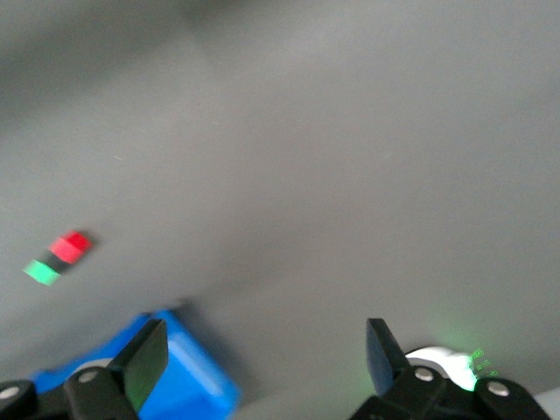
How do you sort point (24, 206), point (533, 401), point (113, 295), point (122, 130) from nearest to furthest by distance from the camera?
point (533, 401), point (122, 130), point (24, 206), point (113, 295)

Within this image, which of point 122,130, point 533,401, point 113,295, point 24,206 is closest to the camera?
point 533,401

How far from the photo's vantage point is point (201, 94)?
538 mm

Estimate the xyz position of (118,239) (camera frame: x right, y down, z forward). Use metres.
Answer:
(-0.301, 0.051, 0.619)

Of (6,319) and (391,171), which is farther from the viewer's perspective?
(6,319)

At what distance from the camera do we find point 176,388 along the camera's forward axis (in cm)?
73.5

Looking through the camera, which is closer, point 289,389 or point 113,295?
point 113,295

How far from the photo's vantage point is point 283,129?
1.838 feet

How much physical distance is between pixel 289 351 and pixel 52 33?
0.702m

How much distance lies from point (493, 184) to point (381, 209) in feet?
0.673

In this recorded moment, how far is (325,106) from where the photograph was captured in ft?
1.802

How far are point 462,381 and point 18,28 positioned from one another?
3.371 ft

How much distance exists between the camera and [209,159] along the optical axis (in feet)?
1.884

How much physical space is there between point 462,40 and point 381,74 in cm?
13.1

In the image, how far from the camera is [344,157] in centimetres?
57.8

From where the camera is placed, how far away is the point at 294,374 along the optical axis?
73.7 centimetres

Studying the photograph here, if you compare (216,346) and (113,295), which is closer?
(113,295)

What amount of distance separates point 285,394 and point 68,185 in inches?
24.32

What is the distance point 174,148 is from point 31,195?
271mm

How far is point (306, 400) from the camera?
2.505 ft

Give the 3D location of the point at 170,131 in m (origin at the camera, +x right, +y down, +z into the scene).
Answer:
(-0.185, -0.131, 0.557)

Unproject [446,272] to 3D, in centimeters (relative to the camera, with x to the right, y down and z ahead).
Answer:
(32.1, 12.0, 65.8)

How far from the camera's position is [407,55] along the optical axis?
1.723 ft
